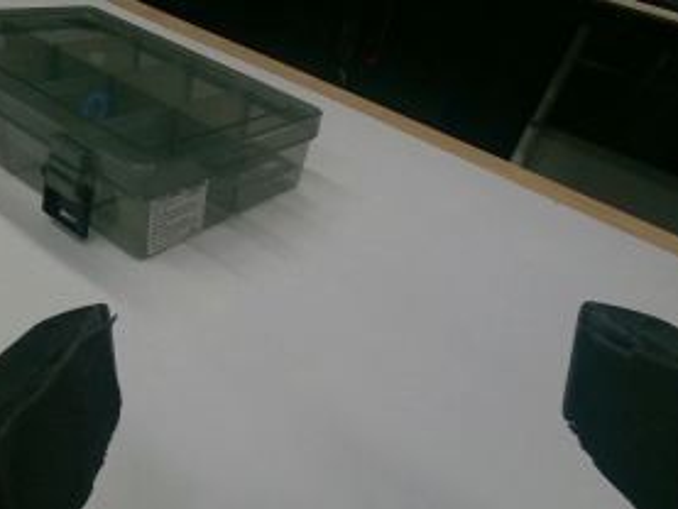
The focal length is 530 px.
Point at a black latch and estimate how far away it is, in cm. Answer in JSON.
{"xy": [67, 192], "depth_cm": 22.5}
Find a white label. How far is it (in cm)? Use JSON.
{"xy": [177, 209], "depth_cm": 23.3}
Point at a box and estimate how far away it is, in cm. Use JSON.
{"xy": [96, 79], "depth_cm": 27.8}
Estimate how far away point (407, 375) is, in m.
0.216
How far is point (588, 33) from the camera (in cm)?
140.3
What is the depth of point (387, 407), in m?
0.201
